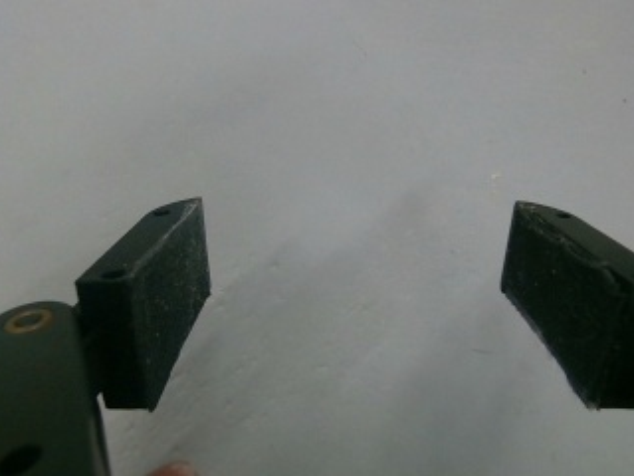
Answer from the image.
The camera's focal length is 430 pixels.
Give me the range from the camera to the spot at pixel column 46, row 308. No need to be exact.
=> approximately 0.07 m
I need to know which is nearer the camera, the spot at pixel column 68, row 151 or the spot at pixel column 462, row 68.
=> the spot at pixel column 68, row 151
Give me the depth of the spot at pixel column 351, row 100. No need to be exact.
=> approximately 0.16 m
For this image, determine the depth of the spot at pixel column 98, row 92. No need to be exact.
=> approximately 0.15 m
